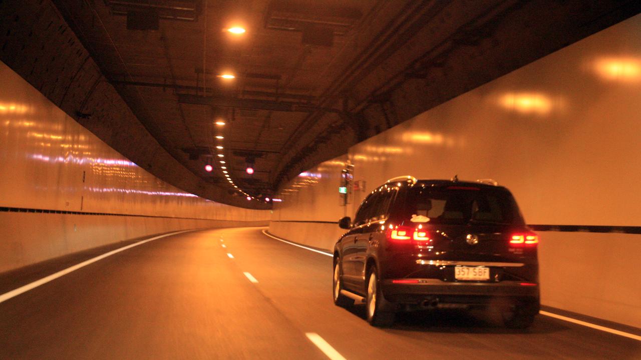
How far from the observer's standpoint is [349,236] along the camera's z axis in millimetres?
10805

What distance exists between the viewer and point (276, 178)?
65688 millimetres

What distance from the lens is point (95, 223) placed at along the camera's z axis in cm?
2569

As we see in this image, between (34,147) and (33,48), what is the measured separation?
268 cm

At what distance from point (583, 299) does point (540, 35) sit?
6669 millimetres

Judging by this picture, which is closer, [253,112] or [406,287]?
[406,287]

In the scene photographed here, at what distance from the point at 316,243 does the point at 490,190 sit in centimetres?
2397

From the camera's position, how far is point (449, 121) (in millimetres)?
16750

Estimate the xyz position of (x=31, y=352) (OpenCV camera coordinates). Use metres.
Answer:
(-2.63, 1.57, 6.55)

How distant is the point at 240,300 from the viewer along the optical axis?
10859 mm

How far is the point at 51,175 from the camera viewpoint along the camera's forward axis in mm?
20578

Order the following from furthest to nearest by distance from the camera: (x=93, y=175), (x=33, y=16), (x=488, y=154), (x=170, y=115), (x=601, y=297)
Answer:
(x=170, y=115)
(x=93, y=175)
(x=33, y=16)
(x=488, y=154)
(x=601, y=297)

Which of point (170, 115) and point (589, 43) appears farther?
point (170, 115)

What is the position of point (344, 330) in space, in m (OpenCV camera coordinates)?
(0.28, 1.75, 8.38)

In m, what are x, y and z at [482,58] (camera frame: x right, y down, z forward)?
(3.94, -2.95, 17.53)

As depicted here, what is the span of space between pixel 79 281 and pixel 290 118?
2198 centimetres

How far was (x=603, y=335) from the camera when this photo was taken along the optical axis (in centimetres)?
812

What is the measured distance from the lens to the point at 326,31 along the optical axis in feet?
58.4

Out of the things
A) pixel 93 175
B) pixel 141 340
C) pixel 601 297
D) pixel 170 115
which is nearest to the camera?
pixel 141 340

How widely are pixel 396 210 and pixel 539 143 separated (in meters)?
4.42

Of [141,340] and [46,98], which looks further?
[46,98]

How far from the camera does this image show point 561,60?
11391 mm

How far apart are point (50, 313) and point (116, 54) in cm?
1493
